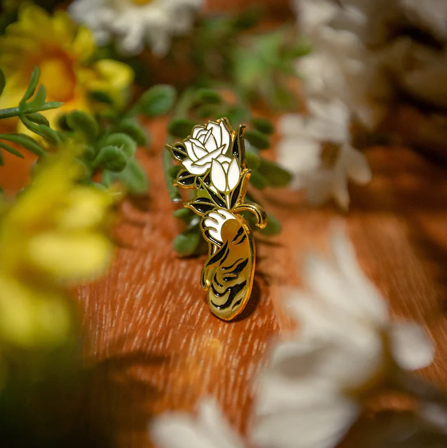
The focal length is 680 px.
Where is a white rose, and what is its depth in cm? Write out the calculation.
Position in the image: (205, 146)
Opposite edges: (187, 170), (223, 124)
Size in the image = √((223 − 187)² + (170 − 124)²) = 58 px
Real size ≈ 1.3 cm
Distance from the camera = focal length × real size / size in the image = 680 × 1.3 / 58 = 15.2 cm
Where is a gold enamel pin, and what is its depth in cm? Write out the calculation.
Position in the image: (222, 210)
Opposite edges: (209, 121), (234, 317)
Size in the image = √((234 − 209)² + (317 − 121)²) = 198 px
Real size ≈ 4.5 cm
Distance from the camera = focal length × real size / size in the image = 680 × 4.5 / 198 = 15.5 cm
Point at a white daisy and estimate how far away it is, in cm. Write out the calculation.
Position in the image: (322, 152)
Opposite edges: (309, 100), (341, 208)
Size in the image = √((341 − 309)² + (208 − 100)²) = 113 px
Real size ≈ 3.0 cm
Distance from the camera = focal length × real size / size in the image = 680 × 3.0 / 113 = 18.1 cm
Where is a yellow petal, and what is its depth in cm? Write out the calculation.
Position in the image: (70, 254)
Opposite edges: (29, 252), (110, 255)
Size in the image = √((110 − 29)² + (255 − 252)²) = 81 px
Real size ≈ 1.3 cm
Distance from the camera = focal length × real size / size in the image = 680 × 1.3 / 81 = 10.9 cm
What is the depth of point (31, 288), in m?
0.11
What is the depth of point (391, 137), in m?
0.20
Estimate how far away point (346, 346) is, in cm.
11.7
